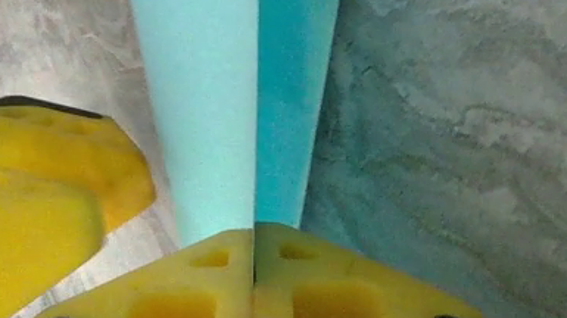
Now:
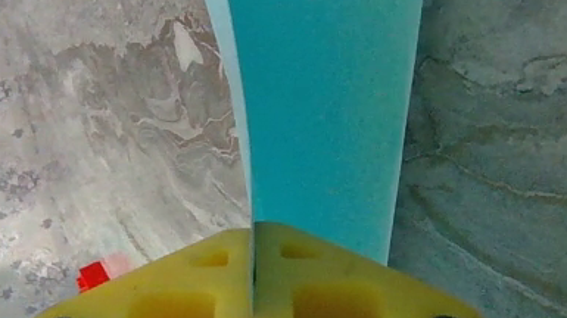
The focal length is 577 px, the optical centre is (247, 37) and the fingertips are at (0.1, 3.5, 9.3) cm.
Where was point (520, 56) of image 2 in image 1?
[465, 99]
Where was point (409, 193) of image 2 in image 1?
[327, 191]
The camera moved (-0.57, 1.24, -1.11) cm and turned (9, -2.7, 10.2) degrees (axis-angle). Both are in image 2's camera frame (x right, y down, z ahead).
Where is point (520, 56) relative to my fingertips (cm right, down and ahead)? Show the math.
In image 1: (465, 99)
Lens distortion: small
With the camera's turn undone = (465, 99) rotated by (-9, 2.7, -10.2) degrees = (519, 150)
Disparity in y = 150 - 56 = 94 px
Pixels from centre = 150 - 37 = 113 px
Depth = (focal length * move down - pixels from centre * move ahead) / disparity = (577 * 1.24 - 113 * (-1.11)) / 94 = (715.48 - (-125.43)) / 94 = 840.91 / 94 = 8.9 cm
Right of the camera = (x - centre x) * depth / focal length = (520 - 247) * 8.9 / 577 = 4.2 cm
Down from the camera = (y - centre y) * depth / focal length = (56 - 37) * 8.9 / 577 = 0.3 cm
From the fingertips = (right, down, depth) - fingertips = (4.2, 0.3, 8.9) - (0.1, 3.5, 9.3) = (4.1, -3.2, -0.4) cm
Between the fingers? no
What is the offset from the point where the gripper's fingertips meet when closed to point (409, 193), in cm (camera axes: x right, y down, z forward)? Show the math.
In image 1: (327, 191)
Lens distortion: small
With the camera's turn undone = (327, 191) rotated by (-9, 2.7, -10.2) degrees = (396, 274)
Disparity in y = 274 - 193 = 81 px
Pixels from centre = 274 - 37 = 237 px
Depth = (focal length * move down - pixels from centre * move ahead) / disparity = (577 * 1.24 - 237 * (-1.11)) / 81 = (715.48 - (-263.07)) / 81 = 978.55 / 81 = 12.1 cm
Right of the camera = (x - centre x) * depth / focal length = (409 - 247) * 12.1 / 577 = 3.4 cm
Down from the camera = (y - centre y) * depth / focal length = (193 - 37) * 12.1 / 577 = 3.3 cm
From the fingertips = (right, down, depth) - fingertips = (3.4, 3.3, 12.1) - (0.1, 3.5, 9.3) = (3.3, -0.2, 2.8) cm
Between the fingers? no
